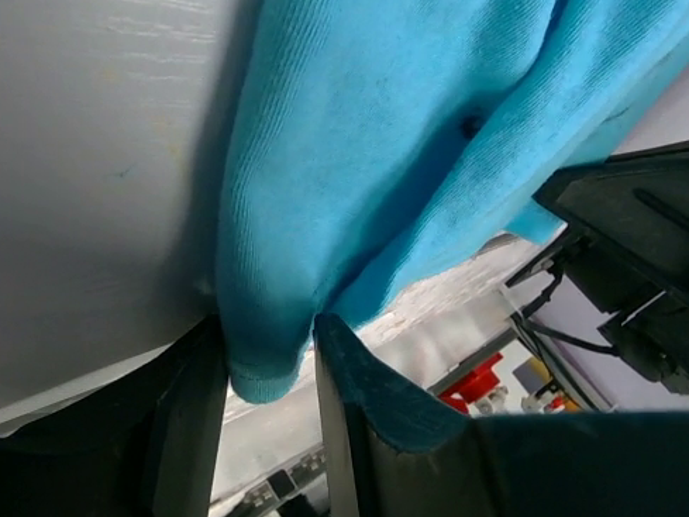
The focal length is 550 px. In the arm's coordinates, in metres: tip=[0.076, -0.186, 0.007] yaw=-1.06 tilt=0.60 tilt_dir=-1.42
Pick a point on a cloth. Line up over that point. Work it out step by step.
Cloth: pixel (447, 57)
Where the gripper would land: (265, 318)
Error right in the image ≈ 0.039 m
Error up in the image ≈ 0.072 m
Image right, in the arm's axes = (cos(yaw), sin(yaw)) = (cos(-1.06), sin(-1.06)) = (0.489, -0.872)
Image up, in the arm's axes = (-sin(yaw), cos(yaw)) = (0.872, 0.489)
Move = error right · image right + error up · image up = 0.039 · (0.489, -0.872) + 0.072 · (0.872, 0.489) = (0.082, 0.001) m
New position = tip + move = (0.076, -0.186) + (0.082, 0.001) = (0.158, -0.185) m
Length of the move = √(0.082² + 0.001²) = 0.082 m
Lined up before moving (within 0.02 m)? 0.082 ≥ 0.02, so no
